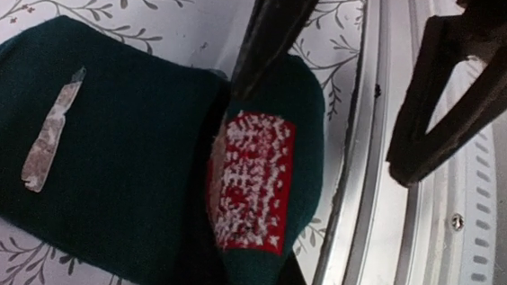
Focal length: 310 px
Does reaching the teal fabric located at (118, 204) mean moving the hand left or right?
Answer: Confirmed: left.
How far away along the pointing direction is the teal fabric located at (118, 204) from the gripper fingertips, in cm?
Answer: About 0.8 cm along the axis.
